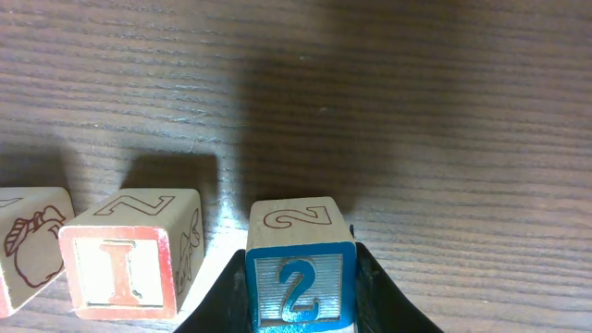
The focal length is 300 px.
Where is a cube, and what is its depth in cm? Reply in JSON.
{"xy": [35, 207], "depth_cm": 9.5}
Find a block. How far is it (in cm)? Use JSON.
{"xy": [301, 244], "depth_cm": 7.9}
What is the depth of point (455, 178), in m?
0.11
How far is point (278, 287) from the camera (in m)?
0.08
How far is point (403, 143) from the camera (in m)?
0.11
